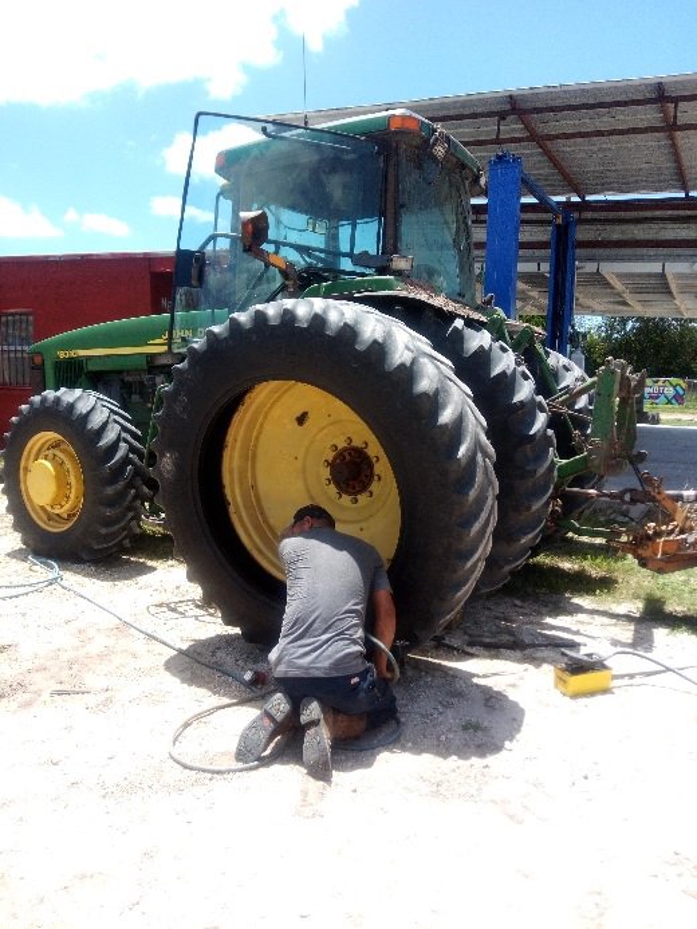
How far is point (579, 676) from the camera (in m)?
3.50
